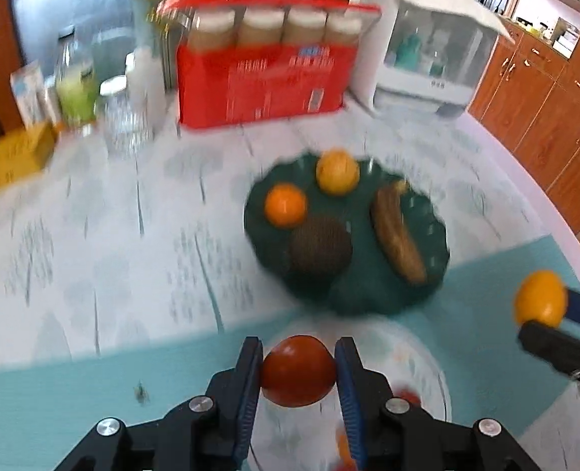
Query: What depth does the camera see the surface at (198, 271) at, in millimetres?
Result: 310 millimetres
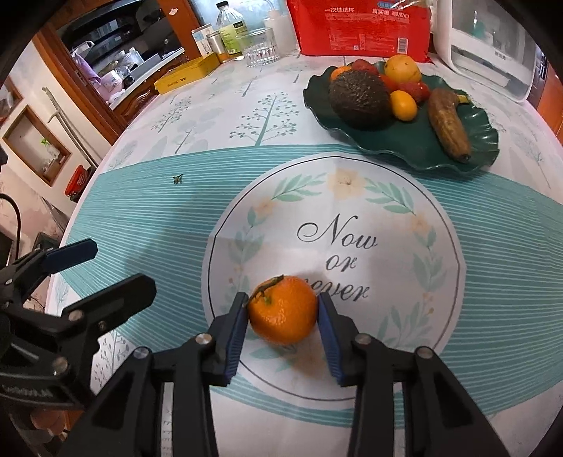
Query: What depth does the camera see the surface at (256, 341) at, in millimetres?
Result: 134 millimetres
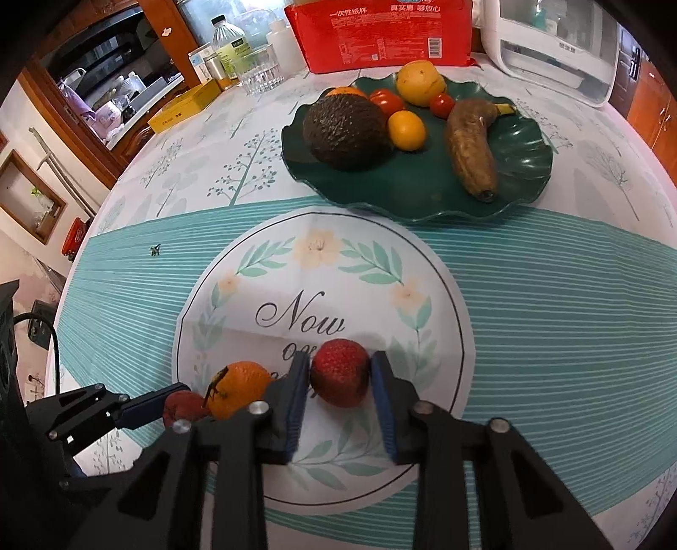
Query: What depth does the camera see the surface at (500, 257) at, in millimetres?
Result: 143 millimetres
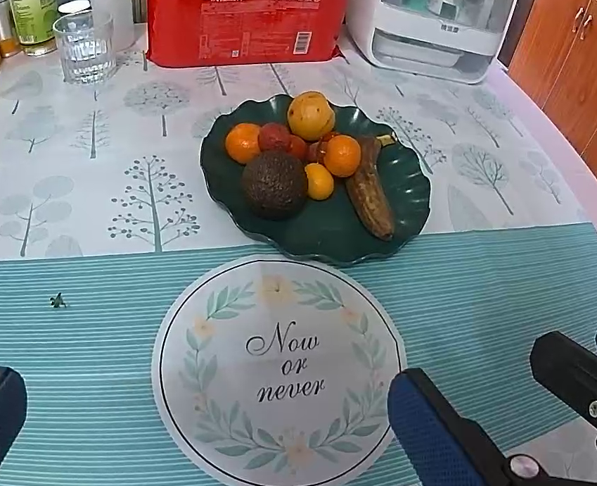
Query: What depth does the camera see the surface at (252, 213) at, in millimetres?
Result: 393 millimetres
